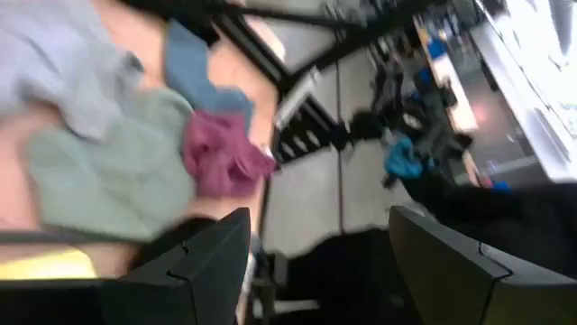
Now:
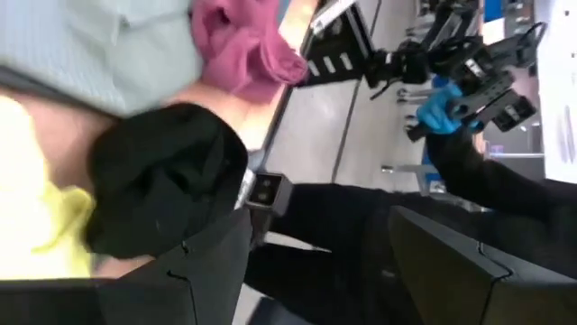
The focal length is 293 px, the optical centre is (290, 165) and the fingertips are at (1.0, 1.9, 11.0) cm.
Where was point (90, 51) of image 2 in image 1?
[121, 202]
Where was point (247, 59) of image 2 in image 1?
[227, 170]
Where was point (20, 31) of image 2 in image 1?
[78, 205]
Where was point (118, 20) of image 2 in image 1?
[135, 174]
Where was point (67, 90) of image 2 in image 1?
[110, 233]
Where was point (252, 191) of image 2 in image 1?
[256, 271]
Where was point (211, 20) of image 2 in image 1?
[197, 153]
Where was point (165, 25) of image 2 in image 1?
[167, 167]
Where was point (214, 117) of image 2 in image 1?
[210, 221]
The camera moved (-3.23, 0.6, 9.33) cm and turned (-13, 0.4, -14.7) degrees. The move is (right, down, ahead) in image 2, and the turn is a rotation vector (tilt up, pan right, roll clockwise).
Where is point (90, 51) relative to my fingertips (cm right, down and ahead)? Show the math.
In image 1: (121, 202)
Lens distortion: small
Corrected for the turn = (121, 202) rotated by (13, -0.4, 14.7) degrees = (121, 91)
Disparity in y = 91 − 51 = 40 px
Pixels from centre = 91 − 165 = -74 px
Depth = (focal length × move down − pixels from centre × move ahead) ÷ disparity = (293 × 0.6 − (-74) × 9.33) ÷ 40 = (175.8 − (-690.42)) ÷ 40 = 866.22 ÷ 40 = 21.7 cm
Right of the camera ≈ -15.1 cm
Down from the camera ≈ -8.5 cm
Offset = (right, down, depth) − fingertips = (-15.1, -8.5, 21.7) − (1.0, 1.9, 11.0) = (-16.1, -10.4, 10.7) cm
Between the fingers? no
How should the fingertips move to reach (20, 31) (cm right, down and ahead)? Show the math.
In image 1: (78, 205)
Lens distortion: small
Corrected for the turn = (78, 205) rotated by (13, -0.4, 14.7) degrees = (77, 82)
Disparity in x = 77 − 20 = 57 px
Pixels from centre = 77 − 290 = -213 px
Depth = (focal length × move right − pixels from centre × move ahead) ÷ disparity = (293 × (-3.23) − (-213) × 9.33) ÷ 57 = (-946.39 − (-1987.29)) ÷ 57 = 1040.9 ÷ 57 = 18.3 cm
Right of the camera ≈ -17.1 cm
Down from the camera ≈ -8.4 cm
Offset = (right, down, depth) − fingertips = (-17.1, -8.4, 18.3) − (1.0, 1.9, 11.0) = (-18.1, -10.3, 7.3) cm
Between the fingers? no
